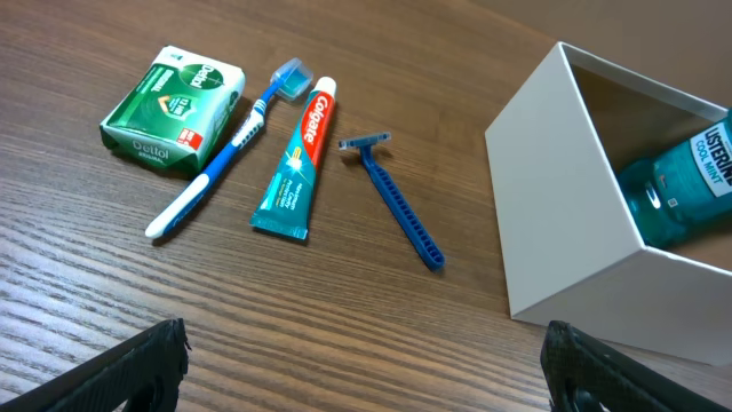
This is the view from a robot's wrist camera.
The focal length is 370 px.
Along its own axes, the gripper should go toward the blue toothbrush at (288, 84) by 6.2 cm left and 3.0 cm up.
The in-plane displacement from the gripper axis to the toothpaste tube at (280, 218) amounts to 5.2 cm left and 3.4 cm down.
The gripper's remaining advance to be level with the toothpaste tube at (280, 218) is 13.0 cm.
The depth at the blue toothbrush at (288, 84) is 29.5 cm.
